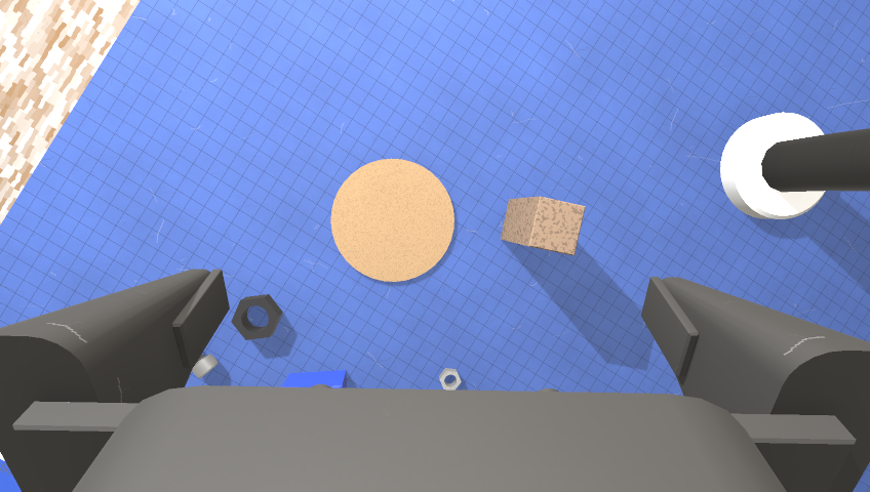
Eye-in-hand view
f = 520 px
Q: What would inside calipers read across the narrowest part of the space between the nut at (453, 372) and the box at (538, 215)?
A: about 11.7 cm
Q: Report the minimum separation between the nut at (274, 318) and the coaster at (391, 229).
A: about 6.7 cm
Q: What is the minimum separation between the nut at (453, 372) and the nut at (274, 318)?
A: about 14.1 cm
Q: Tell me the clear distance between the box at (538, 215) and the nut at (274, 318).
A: about 19.1 cm
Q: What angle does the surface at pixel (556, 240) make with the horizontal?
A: about 0 degrees
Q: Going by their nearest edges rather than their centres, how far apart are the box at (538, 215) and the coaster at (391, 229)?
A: about 4.1 cm
